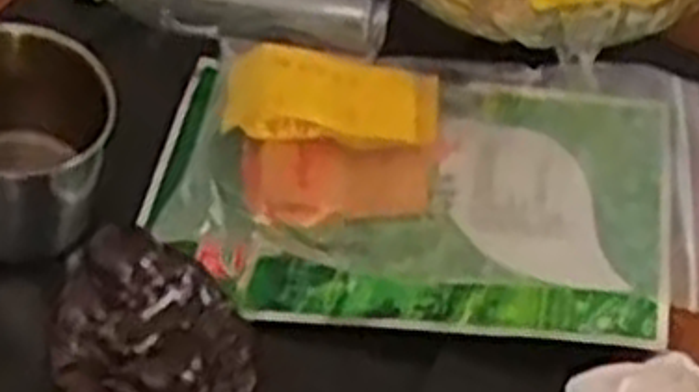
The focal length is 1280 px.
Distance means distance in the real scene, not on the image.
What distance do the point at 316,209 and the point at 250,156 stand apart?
44mm

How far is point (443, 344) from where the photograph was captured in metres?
0.596

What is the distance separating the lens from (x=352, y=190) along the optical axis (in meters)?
0.648

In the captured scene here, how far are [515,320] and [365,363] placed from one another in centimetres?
7.3

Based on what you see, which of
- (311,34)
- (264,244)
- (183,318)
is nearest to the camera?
(183,318)

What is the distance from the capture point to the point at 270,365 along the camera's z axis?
1.946 ft

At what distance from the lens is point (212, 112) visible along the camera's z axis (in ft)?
2.201

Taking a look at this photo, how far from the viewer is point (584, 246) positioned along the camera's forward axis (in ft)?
1.985

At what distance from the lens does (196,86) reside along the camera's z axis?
0.728m

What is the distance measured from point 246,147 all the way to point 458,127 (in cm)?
11.4

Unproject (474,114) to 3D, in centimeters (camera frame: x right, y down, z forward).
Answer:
(6.8, -4.4, 69.1)

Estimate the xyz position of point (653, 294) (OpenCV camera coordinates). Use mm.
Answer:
(141, 46, 587)

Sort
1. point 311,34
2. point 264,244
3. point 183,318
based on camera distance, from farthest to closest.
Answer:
1. point 311,34
2. point 264,244
3. point 183,318

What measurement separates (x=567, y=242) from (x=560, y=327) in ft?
0.142

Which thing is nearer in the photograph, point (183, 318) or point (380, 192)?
point (183, 318)

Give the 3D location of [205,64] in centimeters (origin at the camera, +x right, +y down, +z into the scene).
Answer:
(-8.0, -7.3, 72.7)

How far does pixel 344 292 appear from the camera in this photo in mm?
614

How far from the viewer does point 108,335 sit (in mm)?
545

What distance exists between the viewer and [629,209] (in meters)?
0.613

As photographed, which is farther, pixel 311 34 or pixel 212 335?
pixel 311 34

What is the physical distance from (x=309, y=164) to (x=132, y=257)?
5.81 inches

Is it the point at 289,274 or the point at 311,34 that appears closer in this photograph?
the point at 289,274

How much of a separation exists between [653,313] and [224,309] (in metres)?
0.196
